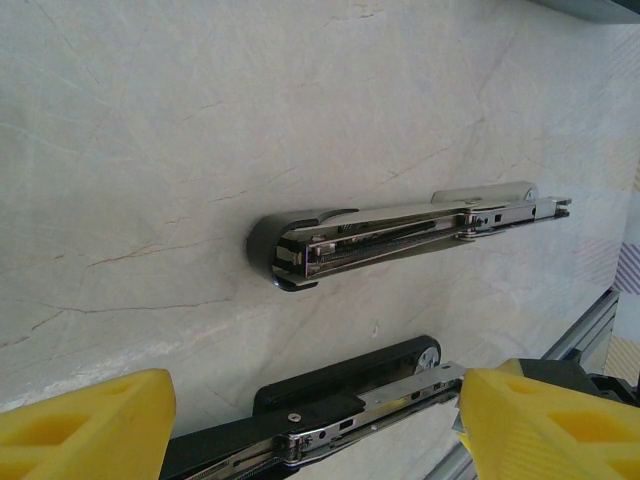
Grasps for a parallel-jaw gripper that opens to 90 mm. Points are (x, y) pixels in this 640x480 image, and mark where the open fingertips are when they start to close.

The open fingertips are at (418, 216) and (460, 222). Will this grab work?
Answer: No

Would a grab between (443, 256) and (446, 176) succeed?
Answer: Yes

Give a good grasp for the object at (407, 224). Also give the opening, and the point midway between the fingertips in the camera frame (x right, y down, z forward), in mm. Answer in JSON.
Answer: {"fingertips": [[438, 254], [446, 182]], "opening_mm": 46, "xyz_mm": [80, -14, 245]}

